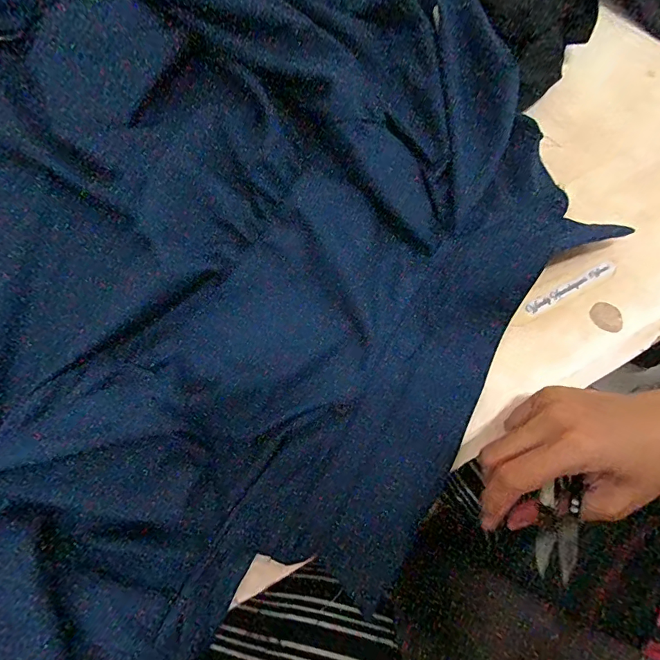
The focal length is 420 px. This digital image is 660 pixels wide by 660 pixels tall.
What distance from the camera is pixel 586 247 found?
14.65 inches

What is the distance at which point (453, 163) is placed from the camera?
1.234 feet

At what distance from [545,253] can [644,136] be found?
0.181m

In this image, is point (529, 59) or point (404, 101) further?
point (529, 59)

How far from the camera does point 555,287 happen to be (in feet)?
1.183

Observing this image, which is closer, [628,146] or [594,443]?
[594,443]

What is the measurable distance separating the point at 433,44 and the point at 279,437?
0.351 metres

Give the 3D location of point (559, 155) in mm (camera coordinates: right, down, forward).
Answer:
(221, -167, 407)

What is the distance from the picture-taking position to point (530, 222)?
14.81 inches

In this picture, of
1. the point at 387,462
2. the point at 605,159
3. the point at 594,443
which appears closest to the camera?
the point at 594,443

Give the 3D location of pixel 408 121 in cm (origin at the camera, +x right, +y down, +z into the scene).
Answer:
(6.8, -18.0, 36.6)

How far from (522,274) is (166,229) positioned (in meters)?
0.309

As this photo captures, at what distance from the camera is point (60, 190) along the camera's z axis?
39.0 centimetres

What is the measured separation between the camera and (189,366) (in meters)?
0.341

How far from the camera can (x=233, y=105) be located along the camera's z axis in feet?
1.237

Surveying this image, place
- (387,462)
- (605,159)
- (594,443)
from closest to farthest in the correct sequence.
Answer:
(594,443)
(387,462)
(605,159)

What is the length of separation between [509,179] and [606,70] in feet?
0.612

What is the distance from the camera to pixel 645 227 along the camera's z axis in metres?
0.381

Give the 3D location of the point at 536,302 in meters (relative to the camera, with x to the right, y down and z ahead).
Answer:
(0.174, -0.023, 0.356)

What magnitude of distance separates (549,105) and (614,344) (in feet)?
0.795

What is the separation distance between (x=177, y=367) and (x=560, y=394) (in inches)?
11.07

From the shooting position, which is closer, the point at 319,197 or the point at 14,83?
the point at 319,197

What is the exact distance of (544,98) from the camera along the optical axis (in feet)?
1.363
